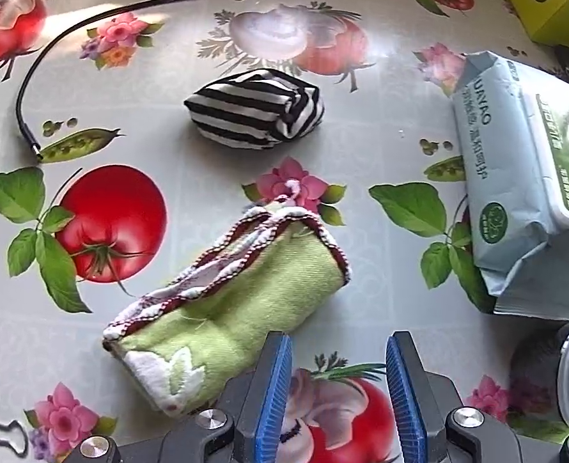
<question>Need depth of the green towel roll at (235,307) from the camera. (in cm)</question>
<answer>Approximately 17.2 cm.</answer>
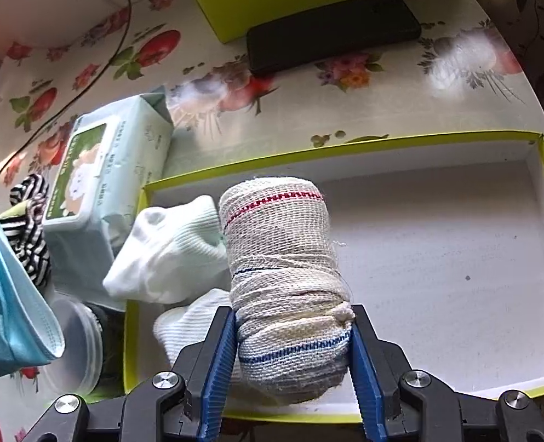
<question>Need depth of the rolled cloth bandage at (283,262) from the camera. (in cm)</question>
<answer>Approximately 11.1 cm.</answer>
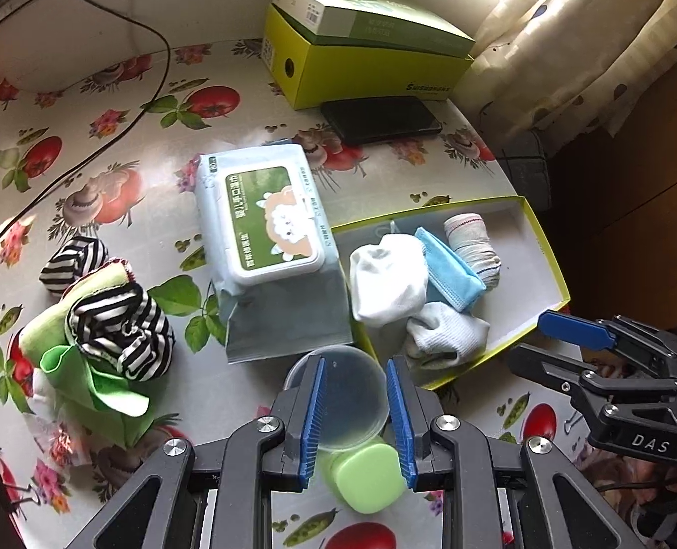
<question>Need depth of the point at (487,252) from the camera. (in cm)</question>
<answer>Approximately 27.0 cm.</answer>
